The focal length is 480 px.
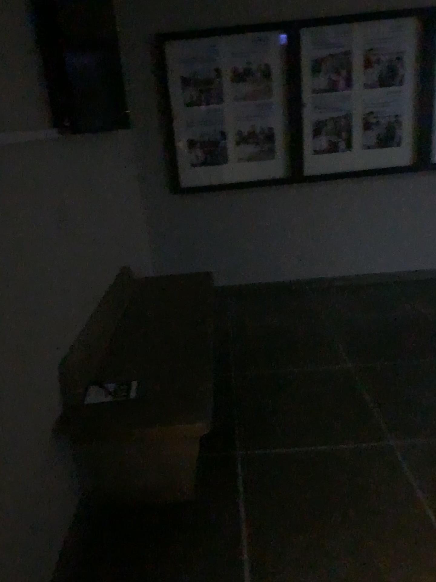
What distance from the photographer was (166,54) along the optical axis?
11.4ft

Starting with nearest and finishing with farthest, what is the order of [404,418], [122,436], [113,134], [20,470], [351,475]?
1. [20,470]
2. [122,436]
3. [351,475]
4. [404,418]
5. [113,134]

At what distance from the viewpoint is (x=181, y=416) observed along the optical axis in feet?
5.45

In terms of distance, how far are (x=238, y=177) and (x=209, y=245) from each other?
1.98ft

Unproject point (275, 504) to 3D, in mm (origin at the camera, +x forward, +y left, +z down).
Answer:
(1838, -220, 838)

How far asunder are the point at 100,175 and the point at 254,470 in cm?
178

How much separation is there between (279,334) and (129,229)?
1268 millimetres

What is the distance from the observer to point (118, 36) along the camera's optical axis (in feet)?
11.2

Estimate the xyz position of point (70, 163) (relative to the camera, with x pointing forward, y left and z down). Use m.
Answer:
(2.21, 0.67, -0.55)

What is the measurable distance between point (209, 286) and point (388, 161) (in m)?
1.87

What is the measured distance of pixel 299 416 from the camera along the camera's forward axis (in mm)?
2359

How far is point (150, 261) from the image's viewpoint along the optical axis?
13.1 ft

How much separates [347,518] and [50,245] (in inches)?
59.0

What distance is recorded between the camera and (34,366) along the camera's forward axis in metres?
1.59

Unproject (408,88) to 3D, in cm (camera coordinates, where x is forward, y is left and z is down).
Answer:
(358, -142, -145)

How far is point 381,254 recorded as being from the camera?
401cm

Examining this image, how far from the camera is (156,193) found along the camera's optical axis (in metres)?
3.83

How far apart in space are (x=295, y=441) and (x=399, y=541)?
624mm

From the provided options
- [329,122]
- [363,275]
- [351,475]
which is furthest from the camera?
[363,275]

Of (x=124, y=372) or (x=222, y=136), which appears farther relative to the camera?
(x=222, y=136)

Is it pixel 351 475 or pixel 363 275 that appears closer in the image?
pixel 351 475

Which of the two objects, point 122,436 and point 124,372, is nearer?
point 122,436

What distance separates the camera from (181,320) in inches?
96.0
